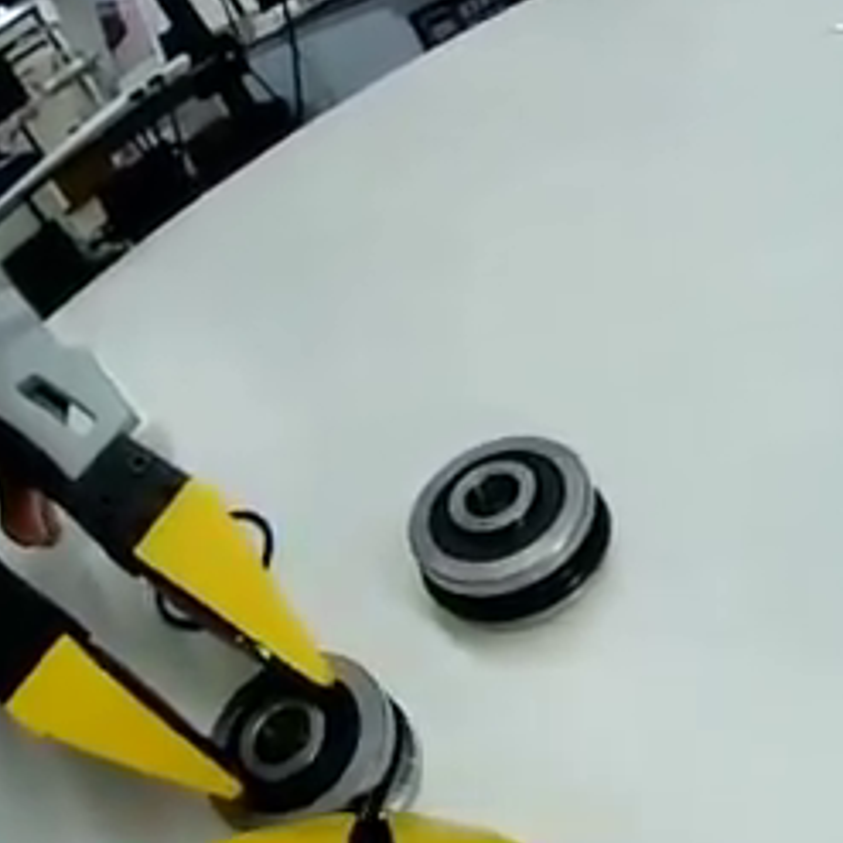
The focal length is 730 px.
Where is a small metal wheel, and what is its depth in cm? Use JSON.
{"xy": [506, 527], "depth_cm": 14.4}
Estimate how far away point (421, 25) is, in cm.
179.1
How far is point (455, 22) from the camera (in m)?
1.827
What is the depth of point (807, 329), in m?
0.166
